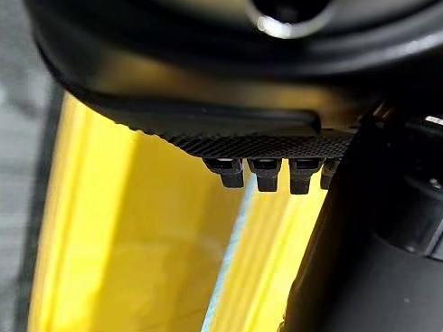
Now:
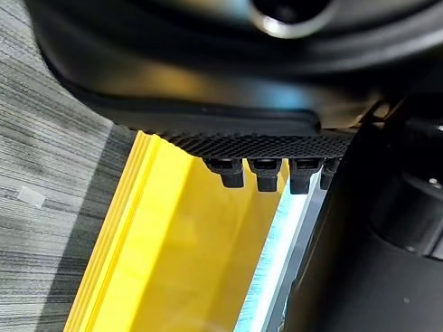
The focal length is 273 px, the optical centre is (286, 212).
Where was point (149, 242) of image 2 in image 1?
[110, 167]
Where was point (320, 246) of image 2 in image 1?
on the gripper
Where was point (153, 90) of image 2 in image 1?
on the gripper
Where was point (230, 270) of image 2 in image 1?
[213, 199]
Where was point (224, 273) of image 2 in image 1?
[207, 202]
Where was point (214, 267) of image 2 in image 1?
[195, 195]
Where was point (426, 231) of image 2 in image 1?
on the gripper
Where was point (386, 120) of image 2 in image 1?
on the gripper
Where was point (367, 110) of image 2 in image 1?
on the gripper
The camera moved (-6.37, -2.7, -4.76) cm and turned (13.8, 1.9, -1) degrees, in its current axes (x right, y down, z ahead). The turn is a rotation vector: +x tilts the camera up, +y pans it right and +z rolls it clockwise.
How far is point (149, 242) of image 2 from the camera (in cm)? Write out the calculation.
Match in image 1: (110, 167)
Lens distortion: small
With the camera's turn undone = (110, 167) rotated by (-13.8, -1.9, 1) degrees = (99, 230)
Parallax in x = 99 − 149 = -50 px
Pixels from centre = 99 − 286 = -187 px
Depth = (focal length × move right − pixels from centre × move ahead) / parallax = (273 × (-6.37) − (-187) × (-4.76)) / (-50) = (-1739.01 − 890.12) / (-50) = -2629.13 / (-50) = 52.6 cm
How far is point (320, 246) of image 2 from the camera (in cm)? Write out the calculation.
Match in image 1: it moves with the camera, so can't triangulate
Estimated depth ≈ 7.0 cm
